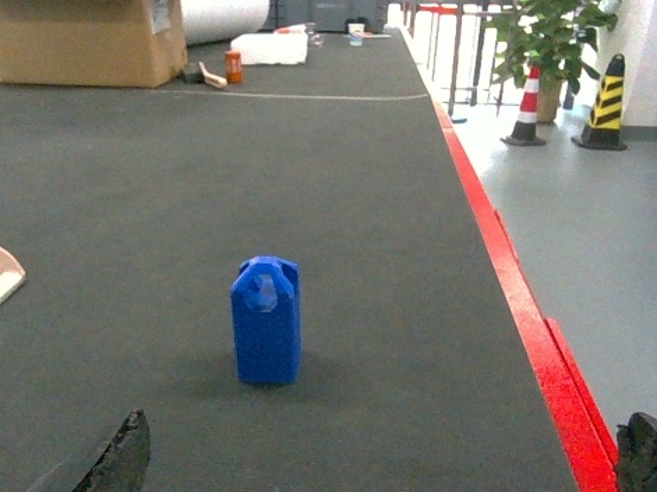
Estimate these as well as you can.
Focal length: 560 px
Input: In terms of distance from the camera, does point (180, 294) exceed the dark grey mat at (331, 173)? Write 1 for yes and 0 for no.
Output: 0
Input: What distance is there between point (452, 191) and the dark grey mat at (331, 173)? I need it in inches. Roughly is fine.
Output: 8 inches
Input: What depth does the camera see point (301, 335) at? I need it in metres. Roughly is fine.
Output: 0.48 metres
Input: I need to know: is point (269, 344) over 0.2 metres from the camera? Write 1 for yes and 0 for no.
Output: 1
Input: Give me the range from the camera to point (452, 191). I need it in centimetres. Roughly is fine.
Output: 83 centimetres
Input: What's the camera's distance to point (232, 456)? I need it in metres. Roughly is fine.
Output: 0.35 metres
